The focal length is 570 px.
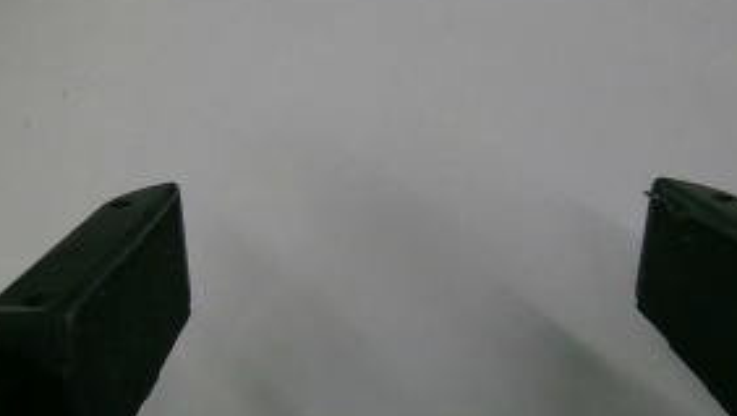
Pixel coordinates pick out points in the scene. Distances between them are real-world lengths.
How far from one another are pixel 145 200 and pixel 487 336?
0.247 ft

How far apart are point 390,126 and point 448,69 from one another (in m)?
0.028

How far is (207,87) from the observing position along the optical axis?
0.530ft

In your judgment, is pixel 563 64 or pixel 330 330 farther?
pixel 563 64

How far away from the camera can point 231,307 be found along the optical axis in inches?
4.97

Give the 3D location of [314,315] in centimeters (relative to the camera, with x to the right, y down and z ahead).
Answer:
(-1.2, 2.3, 12.6)

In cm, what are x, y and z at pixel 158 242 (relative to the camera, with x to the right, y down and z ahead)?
(-3.1, 0.5, 8.4)

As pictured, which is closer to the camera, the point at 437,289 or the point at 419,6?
the point at 437,289

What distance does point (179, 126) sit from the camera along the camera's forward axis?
0.154m

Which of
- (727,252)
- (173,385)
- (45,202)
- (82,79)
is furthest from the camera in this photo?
(82,79)

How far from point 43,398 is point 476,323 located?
0.282ft

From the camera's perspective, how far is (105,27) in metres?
0.175

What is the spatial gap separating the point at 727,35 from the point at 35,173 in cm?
20.5

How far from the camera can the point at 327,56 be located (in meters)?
0.168

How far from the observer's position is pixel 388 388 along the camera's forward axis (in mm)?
118

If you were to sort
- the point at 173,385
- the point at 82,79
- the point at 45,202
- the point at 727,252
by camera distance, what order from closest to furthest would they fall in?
the point at 727,252 → the point at 173,385 → the point at 45,202 → the point at 82,79

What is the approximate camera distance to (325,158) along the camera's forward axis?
0.148m

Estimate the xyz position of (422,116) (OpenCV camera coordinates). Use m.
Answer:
(0.015, -0.025, 0.156)

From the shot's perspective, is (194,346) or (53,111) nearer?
(194,346)

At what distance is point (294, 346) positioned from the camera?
4.80 inches

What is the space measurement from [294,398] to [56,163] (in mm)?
89

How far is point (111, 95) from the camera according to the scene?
160 mm

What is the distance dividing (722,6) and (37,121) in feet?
0.697
